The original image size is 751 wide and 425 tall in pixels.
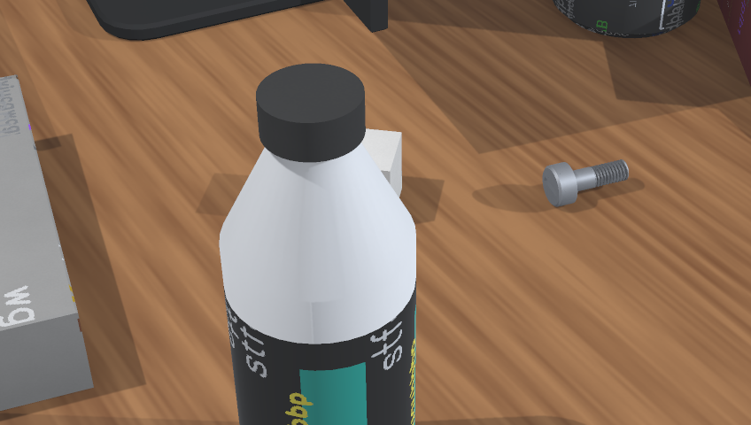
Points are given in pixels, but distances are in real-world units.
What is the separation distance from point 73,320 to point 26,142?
115mm

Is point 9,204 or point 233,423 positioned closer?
point 233,423

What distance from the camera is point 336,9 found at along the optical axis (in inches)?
28.63

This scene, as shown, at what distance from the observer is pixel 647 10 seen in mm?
681

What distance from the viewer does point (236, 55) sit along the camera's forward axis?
2.265 feet

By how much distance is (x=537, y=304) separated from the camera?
53.5cm

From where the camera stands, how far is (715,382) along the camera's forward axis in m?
0.499

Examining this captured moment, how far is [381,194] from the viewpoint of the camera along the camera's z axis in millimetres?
372

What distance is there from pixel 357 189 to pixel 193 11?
1.216 feet

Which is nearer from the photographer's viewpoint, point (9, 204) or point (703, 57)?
point (9, 204)

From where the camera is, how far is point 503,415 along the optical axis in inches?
19.17

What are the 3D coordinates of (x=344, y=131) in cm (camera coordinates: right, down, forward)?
(-0.8, -2.2, 35.1)

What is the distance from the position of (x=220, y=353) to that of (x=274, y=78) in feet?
0.596

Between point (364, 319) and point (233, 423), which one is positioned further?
point (233, 423)

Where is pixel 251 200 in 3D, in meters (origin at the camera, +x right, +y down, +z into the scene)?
(-0.035, -0.003, 0.370)

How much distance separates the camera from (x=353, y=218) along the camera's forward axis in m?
0.364

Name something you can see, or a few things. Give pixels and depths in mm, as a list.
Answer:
- bottle (319, 265): 363 mm

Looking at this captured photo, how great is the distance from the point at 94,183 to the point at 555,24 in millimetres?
269
